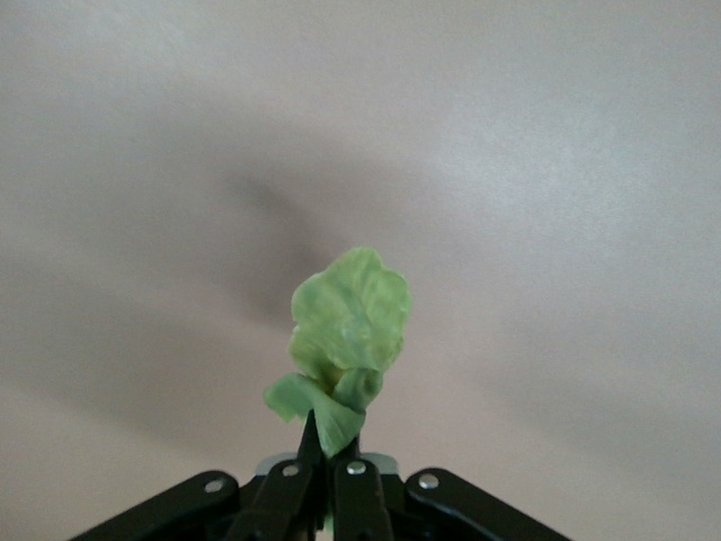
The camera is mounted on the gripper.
Query: distance from camera to the lettuce? If something is missing from the image, reply can't see it.
Result: approximately 158 millimeters
